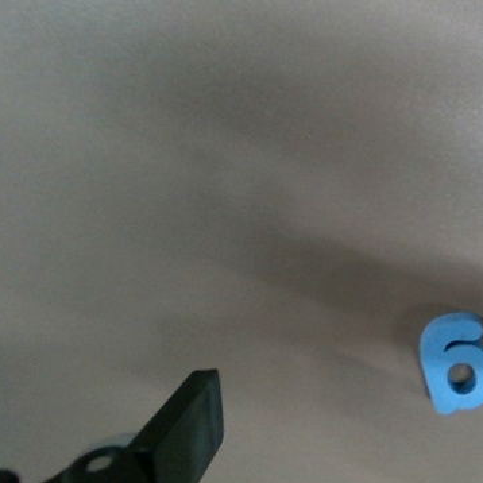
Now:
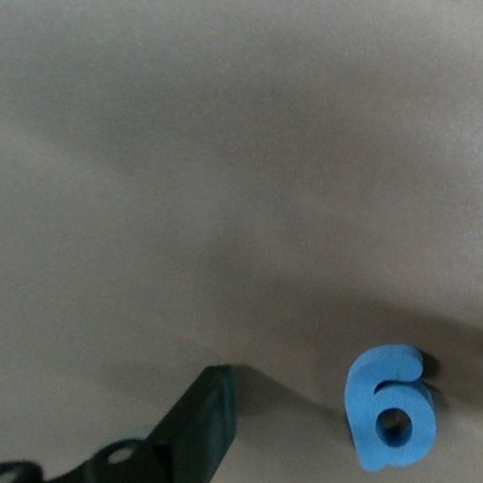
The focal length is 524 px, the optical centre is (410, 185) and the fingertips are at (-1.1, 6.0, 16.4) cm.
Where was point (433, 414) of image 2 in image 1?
out of view
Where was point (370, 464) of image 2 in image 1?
[443, 409]
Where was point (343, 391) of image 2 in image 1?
[417, 351]
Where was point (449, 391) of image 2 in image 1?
out of view
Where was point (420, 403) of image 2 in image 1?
[482, 358]
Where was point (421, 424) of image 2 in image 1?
out of view
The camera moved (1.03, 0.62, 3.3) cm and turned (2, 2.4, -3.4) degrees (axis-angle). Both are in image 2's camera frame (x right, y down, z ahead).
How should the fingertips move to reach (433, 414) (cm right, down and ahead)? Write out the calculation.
In image 1: out of view, so can't triangulate
Depth ≈ 14.4 cm
Right of the camera = (x − centre x) × depth / focal length = (433 − 410) × 14.4 / 524 = 0.6 cm
Down from the camera = (y − centre y) × depth / focal length = (414 − 185) × 14.4 / 524 = 6.3 cm
From the fingertips = (right, down, depth) − fingertips = (0.6, 6.3, 14.4) − (-1.1, 6.0, 16.4) = (1.7, 0.3, -2.0) cm
Would the fingertips close on that exact spot? yes
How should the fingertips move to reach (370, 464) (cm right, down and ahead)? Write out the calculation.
In image 1: (443, 409)
Lens distortion: small
Without the rotation = (443, 409) rotated by (-2, -2.4, 3.4) degrees = (407, 432)
Disparity in x = 407 − 370 = 37 px
Pixels from centre = 407 − 410 = -3 px
Depth = (focal length × move right − pixels from centre × move ahead) / disparity = (524 × 1.03 − (-3) × 3.3) / 37 = (539.72 − (-9.9)) / 37 = 549.62 / 37 = 14.9 cm
Right of the camera = (x − centre x) × depth / focal length = (370 − 410) × 14.9 / 524 = -1.1 cm
Down from the camera = (y − centre y) × depth / focal length = (464 − 185) × 14.9 / 524 = 7.9 cm
From the fingertips = (right, down, depth) − fingertips = (-1.1, 7.9, 14.9) − (-1.1, 6.0, 16.4) = (0.0, 1.9, -1.5) cm
Would the fingertips close on that exact spot? no
